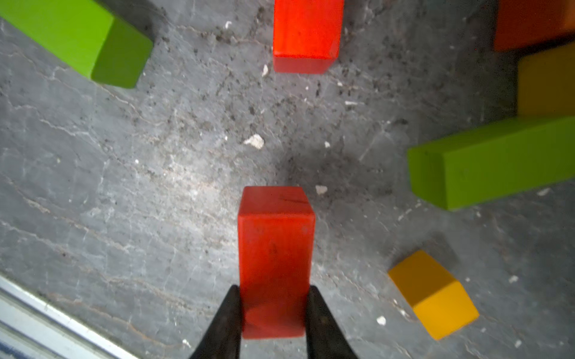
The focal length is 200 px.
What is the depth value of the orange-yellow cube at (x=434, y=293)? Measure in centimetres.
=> about 11.5 centimetres
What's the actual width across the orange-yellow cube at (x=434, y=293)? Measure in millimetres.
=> about 28 millimetres
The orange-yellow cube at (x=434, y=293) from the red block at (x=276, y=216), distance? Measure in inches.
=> about 4.3 inches
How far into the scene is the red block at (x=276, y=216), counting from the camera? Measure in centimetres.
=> about 7.4 centimetres
